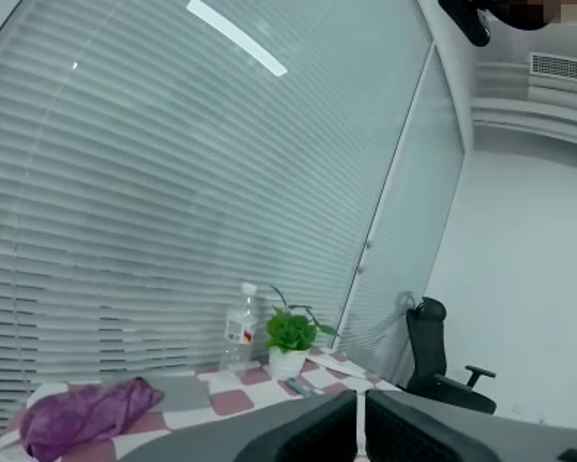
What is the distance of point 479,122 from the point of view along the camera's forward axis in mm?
1537

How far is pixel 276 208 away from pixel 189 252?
236 mm

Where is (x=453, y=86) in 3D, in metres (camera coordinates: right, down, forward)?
(1.048, -1.107, 1.196)

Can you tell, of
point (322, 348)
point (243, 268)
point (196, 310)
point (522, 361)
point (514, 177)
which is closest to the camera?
point (196, 310)

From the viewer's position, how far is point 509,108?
48.20 inches

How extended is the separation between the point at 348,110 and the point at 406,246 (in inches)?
31.95

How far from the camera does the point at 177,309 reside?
466mm

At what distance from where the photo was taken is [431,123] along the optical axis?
109.3cm

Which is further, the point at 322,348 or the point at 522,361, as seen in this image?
the point at 522,361

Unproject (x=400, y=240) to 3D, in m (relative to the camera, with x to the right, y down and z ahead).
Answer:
(0.588, 0.033, 1.068)

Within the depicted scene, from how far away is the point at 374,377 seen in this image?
1.830ft

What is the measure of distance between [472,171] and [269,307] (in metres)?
2.134

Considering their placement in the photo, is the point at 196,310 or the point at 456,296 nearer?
the point at 196,310

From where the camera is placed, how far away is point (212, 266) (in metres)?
0.511

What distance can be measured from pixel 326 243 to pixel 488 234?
1617 mm

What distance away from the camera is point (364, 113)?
2.393 feet

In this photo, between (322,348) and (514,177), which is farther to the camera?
(514,177)

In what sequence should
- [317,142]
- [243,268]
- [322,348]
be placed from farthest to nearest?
[322,348] > [317,142] > [243,268]

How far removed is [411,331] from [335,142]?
1.283 metres

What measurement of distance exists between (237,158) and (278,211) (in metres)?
0.165

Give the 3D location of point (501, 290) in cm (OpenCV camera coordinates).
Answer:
(163.3, 38.9, 114.0)

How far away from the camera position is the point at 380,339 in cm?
113.2

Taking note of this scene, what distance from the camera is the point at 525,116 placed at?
3.891 feet
